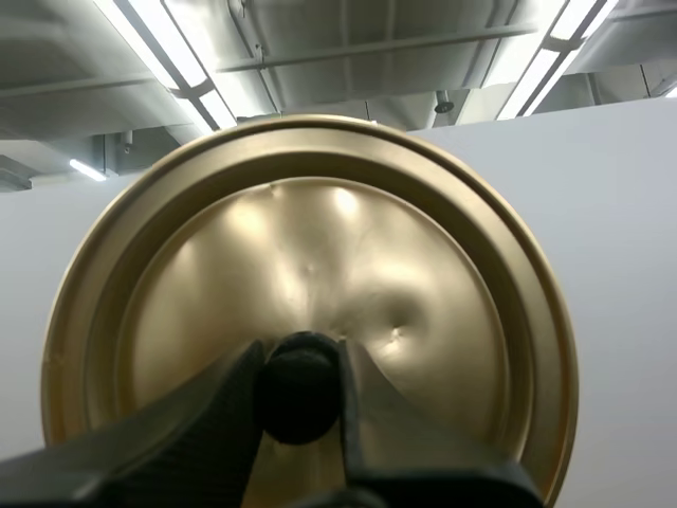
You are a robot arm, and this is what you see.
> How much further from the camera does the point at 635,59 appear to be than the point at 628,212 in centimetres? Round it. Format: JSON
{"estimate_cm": 203}
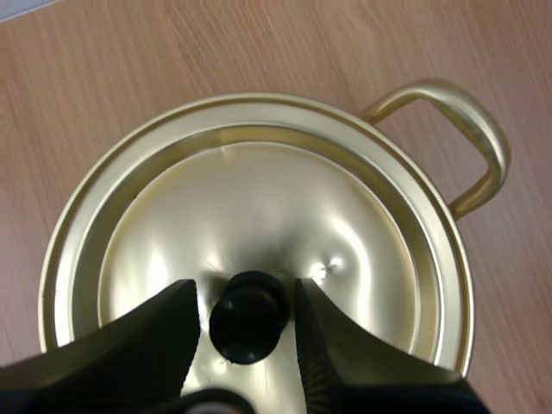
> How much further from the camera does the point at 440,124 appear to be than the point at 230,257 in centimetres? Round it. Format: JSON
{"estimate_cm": 6}
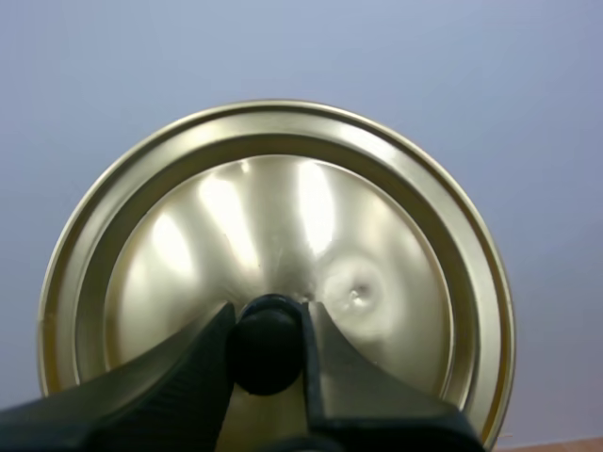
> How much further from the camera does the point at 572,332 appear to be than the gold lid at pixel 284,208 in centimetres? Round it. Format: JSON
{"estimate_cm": 26}
